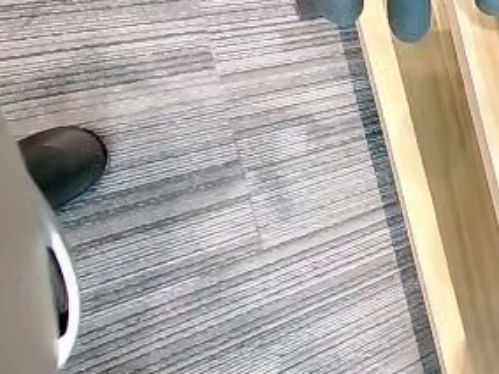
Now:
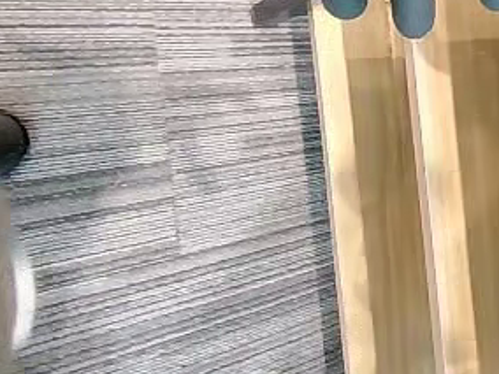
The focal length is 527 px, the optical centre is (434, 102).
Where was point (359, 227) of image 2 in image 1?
[430, 207]
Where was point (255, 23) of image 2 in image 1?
[300, 16]
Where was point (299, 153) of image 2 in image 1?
[361, 139]
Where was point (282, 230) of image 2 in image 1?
[355, 216]
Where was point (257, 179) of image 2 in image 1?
[325, 169]
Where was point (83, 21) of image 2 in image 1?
[140, 35]
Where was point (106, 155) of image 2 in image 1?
[180, 161]
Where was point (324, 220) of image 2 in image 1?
[394, 202]
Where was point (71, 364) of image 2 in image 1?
[177, 362]
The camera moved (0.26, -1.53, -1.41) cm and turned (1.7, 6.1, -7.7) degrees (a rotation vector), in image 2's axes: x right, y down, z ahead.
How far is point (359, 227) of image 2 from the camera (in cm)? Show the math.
In image 1: (430, 207)
Lens distortion: small
Corrected for the turn = (430, 207) rotated by (-1.7, -6.1, 7.7) degrees = (358, 219)
Disparity in y = 219 - 227 = -8 px, too small to triangulate
Depth ≈ 53.3 cm
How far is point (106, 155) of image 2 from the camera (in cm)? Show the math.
In image 1: (180, 161)
Lens distortion: small
Corrected for the turn = (180, 161) rotated by (-1.7, -6.1, 7.7) degrees = (99, 140)
Disparity in y = 140 - 155 = -15 px
Pixels from centre = 140 - 102 = 38 px
Depth = (focal length * move down - pixels from centre * move ahead) / disparity = (527 * (-1.53) - 38 * (-1.41)) / (-15) = (-806.31 - (-53.58)) / (-15) = -752.73 / (-15) = 50.2 cm
